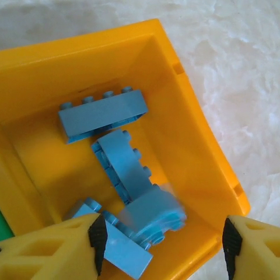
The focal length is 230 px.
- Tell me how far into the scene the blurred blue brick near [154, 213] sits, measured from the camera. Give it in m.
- 0.150 metres.
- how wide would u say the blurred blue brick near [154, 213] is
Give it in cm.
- 4.1 centimetres.
